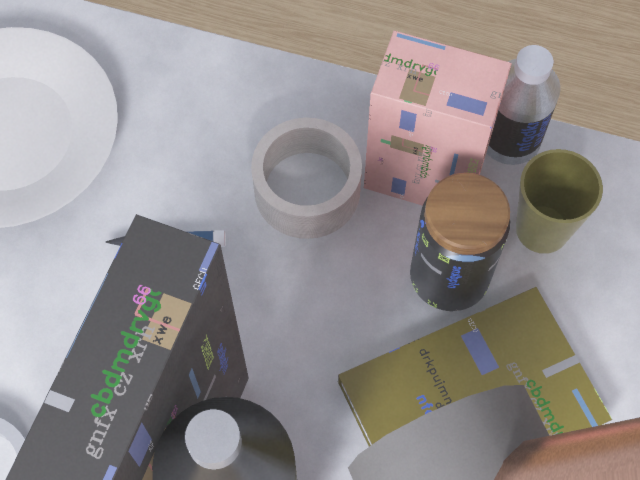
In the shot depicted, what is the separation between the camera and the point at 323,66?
3.541 ft

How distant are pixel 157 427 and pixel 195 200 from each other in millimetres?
361

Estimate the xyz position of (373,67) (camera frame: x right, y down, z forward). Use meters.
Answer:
(0.088, -0.282, 1.854)

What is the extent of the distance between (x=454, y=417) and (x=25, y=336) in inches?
20.92

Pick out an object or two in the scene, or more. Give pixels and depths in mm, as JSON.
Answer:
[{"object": "box", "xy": [429, 115], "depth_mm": 875}, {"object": "jar", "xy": [459, 241], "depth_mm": 856}]

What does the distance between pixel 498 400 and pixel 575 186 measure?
45.1 centimetres

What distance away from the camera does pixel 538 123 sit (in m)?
0.970

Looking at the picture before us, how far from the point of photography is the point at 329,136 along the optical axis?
1001 millimetres

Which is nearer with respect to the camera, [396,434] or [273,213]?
[396,434]

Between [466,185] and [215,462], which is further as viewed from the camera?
[466,185]

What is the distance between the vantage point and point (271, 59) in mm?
1082

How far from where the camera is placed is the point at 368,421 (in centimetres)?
91.9

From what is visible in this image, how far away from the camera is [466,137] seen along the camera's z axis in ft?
2.909

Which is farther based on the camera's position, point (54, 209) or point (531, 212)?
point (54, 209)

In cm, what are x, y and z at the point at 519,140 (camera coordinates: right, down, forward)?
(17.5, -8.7, 99.4)

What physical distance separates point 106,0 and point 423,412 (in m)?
1.209

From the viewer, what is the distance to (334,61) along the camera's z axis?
1.858 metres

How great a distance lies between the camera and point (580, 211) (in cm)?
97.2
